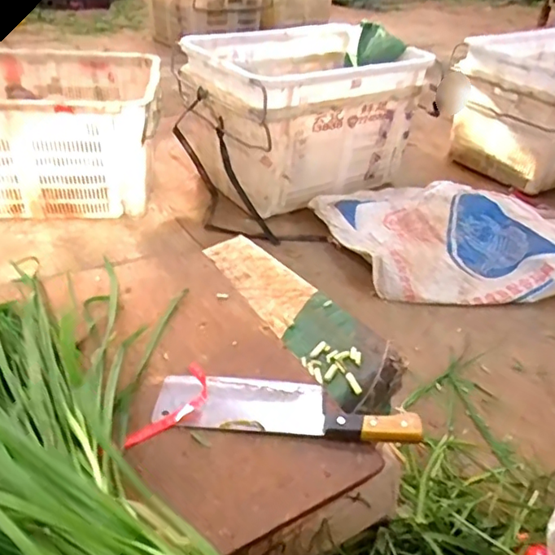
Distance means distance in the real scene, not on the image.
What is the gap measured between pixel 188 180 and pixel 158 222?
0.320 metres

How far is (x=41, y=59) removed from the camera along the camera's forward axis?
1.661 meters

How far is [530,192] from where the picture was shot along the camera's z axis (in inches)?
74.34

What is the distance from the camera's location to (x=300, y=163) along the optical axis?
156.8cm

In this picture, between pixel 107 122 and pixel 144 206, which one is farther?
pixel 144 206

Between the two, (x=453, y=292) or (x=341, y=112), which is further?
(x=341, y=112)

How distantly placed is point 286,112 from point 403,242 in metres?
0.442

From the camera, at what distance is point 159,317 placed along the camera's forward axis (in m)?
0.688

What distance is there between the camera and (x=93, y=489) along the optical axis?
35.9 cm

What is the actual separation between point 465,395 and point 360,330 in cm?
53.0

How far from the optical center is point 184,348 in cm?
65.6

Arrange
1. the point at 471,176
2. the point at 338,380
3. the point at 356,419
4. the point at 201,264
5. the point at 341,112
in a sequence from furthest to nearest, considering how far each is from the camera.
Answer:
the point at 471,176 → the point at 341,112 → the point at 201,264 → the point at 338,380 → the point at 356,419

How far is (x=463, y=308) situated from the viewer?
1340 millimetres

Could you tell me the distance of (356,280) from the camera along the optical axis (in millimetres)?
1421

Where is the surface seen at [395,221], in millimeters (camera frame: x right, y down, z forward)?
(322, -152, 1531)

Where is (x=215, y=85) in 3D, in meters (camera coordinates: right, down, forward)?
(-0.165, -0.507, 1.488)

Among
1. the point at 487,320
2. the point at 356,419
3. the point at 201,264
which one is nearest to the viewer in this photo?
the point at 356,419

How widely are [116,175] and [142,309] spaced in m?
0.864

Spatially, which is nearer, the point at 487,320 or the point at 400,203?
the point at 487,320

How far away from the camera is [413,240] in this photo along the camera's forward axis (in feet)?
4.755

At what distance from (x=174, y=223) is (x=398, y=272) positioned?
2.032ft

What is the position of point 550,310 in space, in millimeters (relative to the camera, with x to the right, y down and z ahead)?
(648, 78, 1334)

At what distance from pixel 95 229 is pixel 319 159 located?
65.1 cm
